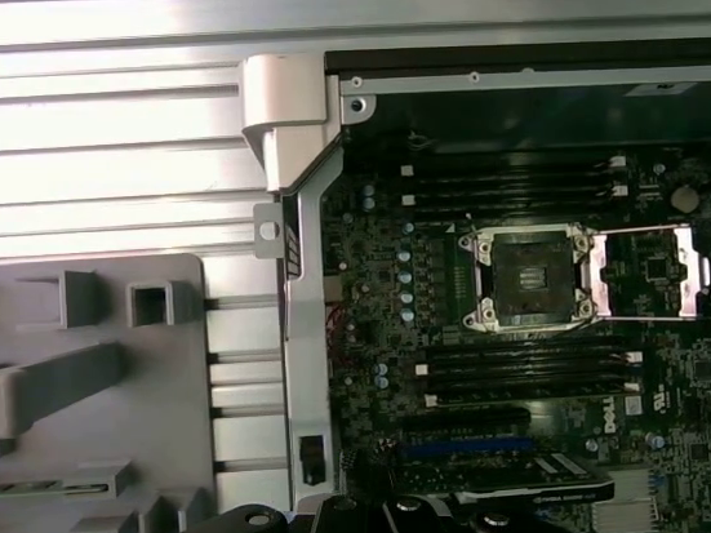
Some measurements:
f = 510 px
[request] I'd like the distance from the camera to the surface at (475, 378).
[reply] ~361mm.
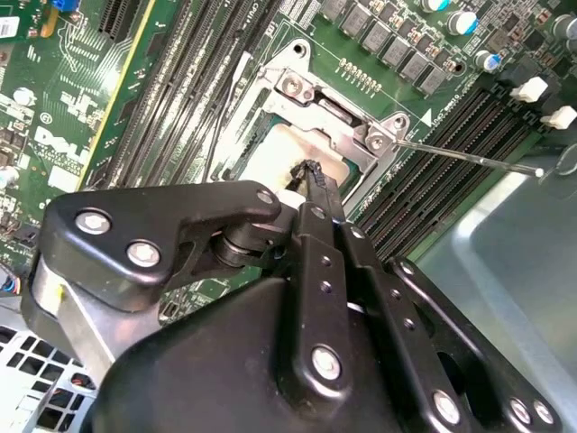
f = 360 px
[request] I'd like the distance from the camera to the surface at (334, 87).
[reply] ~159mm.
